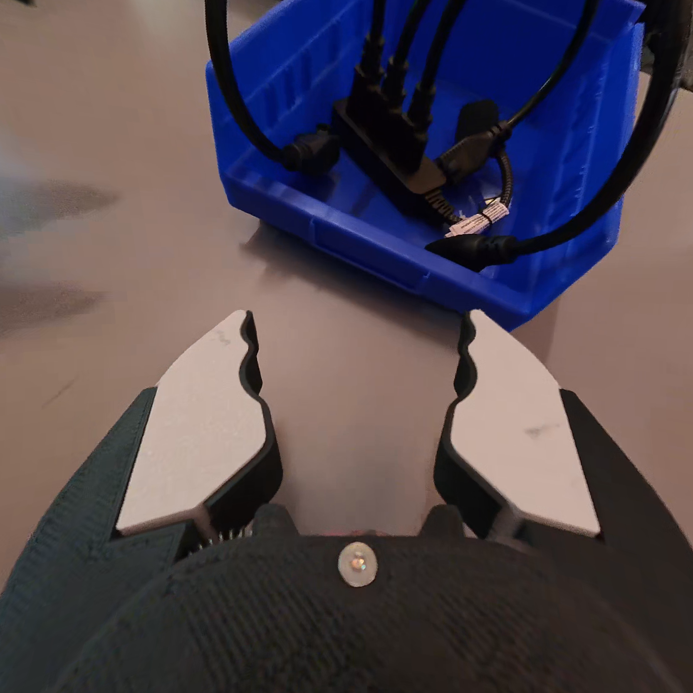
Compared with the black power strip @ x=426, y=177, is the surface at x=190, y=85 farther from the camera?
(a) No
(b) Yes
(b) Yes
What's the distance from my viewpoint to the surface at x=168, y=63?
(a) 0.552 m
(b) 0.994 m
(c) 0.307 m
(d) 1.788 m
(c) 0.307 m
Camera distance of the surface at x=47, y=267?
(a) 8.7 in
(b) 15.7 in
(a) 8.7 in
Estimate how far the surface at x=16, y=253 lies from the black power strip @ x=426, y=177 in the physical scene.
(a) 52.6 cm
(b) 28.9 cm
(b) 28.9 cm
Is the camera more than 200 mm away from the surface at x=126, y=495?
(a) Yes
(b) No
(b) No
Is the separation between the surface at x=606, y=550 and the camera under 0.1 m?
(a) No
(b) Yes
(b) Yes
